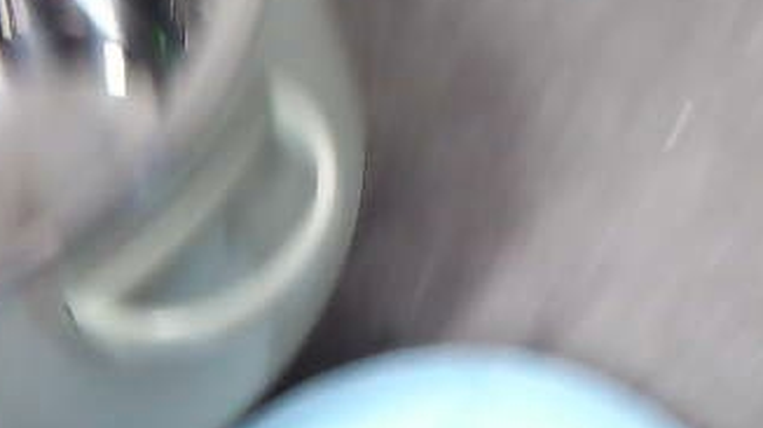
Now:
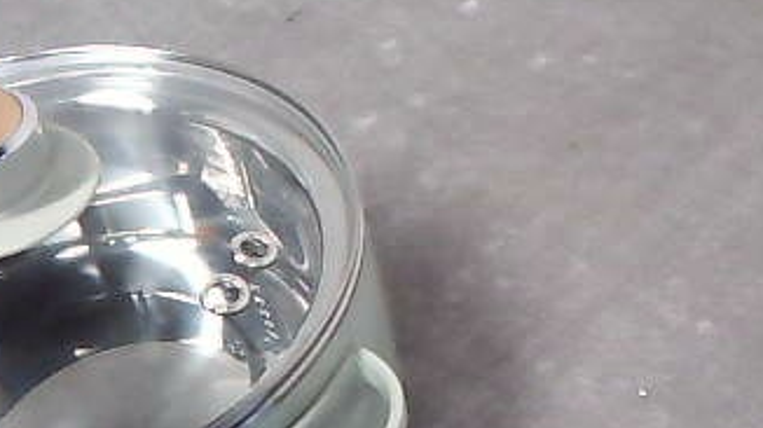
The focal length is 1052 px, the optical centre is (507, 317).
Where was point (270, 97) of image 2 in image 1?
out of view
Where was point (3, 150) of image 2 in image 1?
out of view
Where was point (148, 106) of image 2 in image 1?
out of view
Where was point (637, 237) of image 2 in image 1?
out of view
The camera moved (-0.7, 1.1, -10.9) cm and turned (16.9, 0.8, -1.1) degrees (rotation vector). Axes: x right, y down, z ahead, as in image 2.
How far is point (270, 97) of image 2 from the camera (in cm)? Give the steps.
Match in image 1: out of view, so can't triangulate
Depth by eye ≈ 42.6 cm
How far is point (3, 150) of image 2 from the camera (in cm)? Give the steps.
Match in image 1: out of view, so can't triangulate
Depth by eye ≈ 32.4 cm
